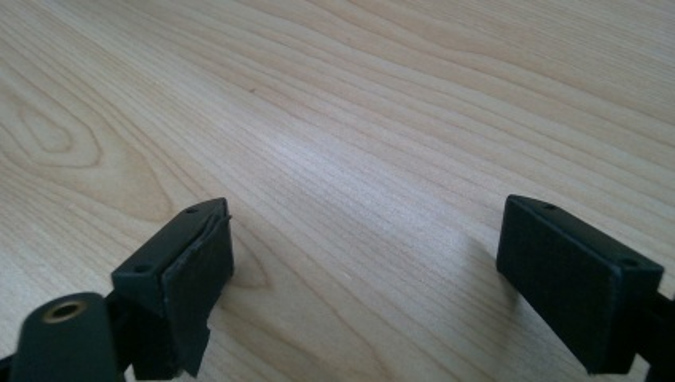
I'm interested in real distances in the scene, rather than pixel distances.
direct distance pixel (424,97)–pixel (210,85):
0.085 m
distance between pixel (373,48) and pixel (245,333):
0.121 m
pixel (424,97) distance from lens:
0.135 m
